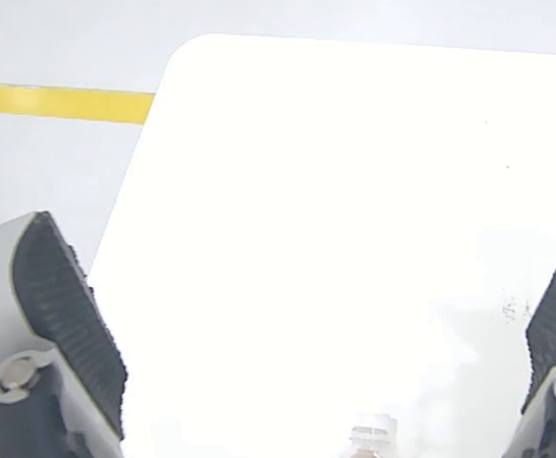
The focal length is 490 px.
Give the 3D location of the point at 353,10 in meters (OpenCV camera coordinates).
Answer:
(0.210, -0.605, 1.330)

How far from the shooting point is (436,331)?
41.4 cm

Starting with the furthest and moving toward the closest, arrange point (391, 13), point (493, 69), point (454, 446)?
point (391, 13)
point (493, 69)
point (454, 446)

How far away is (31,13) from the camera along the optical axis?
158.0 cm

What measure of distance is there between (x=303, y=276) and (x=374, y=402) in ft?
0.419

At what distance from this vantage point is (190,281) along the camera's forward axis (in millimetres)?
477

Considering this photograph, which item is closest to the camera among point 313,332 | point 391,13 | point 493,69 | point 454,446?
point 454,446

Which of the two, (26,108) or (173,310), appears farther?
(26,108)

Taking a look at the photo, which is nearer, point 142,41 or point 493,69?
point 493,69

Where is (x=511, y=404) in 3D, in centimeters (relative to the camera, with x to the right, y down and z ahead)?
(19.0, 14.3, 38.0)

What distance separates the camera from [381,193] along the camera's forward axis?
18.54 inches

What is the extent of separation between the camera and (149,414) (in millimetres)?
438

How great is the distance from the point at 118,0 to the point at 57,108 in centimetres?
40.2

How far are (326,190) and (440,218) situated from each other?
11.3cm

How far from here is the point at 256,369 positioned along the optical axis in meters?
0.433

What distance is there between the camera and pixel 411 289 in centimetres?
43.1

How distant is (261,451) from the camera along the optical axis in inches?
16.05

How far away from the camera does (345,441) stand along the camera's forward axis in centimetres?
39.7

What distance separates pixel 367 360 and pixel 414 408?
2.17 inches

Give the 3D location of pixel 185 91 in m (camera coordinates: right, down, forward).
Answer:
(-0.105, -0.158, 0.564)

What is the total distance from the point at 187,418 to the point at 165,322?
9.1 centimetres

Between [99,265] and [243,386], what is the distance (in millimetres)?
196

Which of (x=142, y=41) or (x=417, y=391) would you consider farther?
(x=142, y=41)
